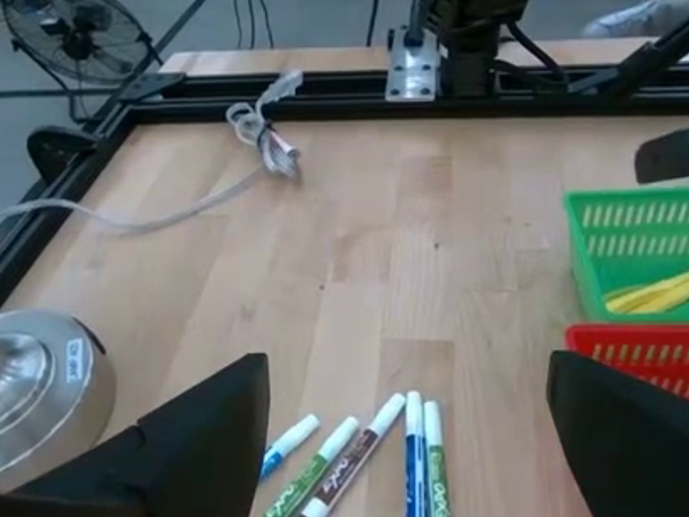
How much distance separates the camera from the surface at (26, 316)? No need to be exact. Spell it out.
fourteen inches
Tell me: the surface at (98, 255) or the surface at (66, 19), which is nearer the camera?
the surface at (98, 255)
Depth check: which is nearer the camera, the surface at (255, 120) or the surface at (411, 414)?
the surface at (411, 414)
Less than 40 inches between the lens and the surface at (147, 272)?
yes
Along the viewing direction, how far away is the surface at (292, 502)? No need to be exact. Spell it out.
eleven inches
